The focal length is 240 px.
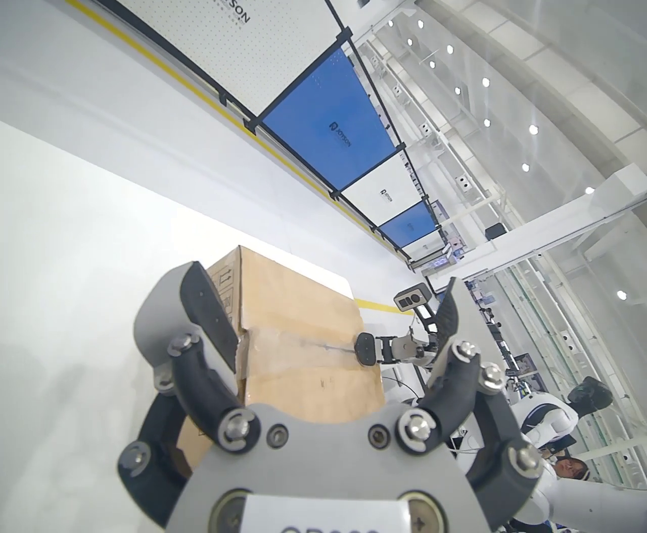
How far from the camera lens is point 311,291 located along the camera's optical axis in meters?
0.415

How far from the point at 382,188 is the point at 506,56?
421.9 centimetres

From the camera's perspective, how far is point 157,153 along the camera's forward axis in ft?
4.099

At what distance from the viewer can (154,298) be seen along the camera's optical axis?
0.080 meters

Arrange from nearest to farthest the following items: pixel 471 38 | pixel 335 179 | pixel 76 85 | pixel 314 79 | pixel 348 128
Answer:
pixel 76 85, pixel 314 79, pixel 348 128, pixel 335 179, pixel 471 38

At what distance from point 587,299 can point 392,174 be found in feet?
18.290

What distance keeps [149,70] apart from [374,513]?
2259 millimetres

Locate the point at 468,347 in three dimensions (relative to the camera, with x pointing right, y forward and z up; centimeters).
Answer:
(4.6, 7.9, -2.7)

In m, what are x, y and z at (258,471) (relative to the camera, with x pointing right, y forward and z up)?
(-0.016, 0.053, -0.047)

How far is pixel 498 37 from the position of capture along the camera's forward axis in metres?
4.275

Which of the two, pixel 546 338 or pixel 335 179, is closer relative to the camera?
pixel 335 179

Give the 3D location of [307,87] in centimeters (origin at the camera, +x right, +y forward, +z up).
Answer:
(-19.1, 207.4, 159.1)

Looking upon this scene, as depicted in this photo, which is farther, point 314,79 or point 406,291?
point 314,79

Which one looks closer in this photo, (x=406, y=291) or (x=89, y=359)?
(x=89, y=359)

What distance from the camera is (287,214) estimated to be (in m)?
2.121

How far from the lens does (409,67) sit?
595.1cm

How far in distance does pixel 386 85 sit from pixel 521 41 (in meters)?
2.833

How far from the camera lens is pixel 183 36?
1.571m

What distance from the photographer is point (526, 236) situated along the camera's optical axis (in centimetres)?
470.0

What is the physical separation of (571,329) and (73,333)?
25.407 ft

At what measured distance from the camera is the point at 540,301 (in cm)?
566.6

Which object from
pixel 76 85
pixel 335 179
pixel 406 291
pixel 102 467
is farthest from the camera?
pixel 335 179

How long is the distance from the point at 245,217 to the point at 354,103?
5.339ft
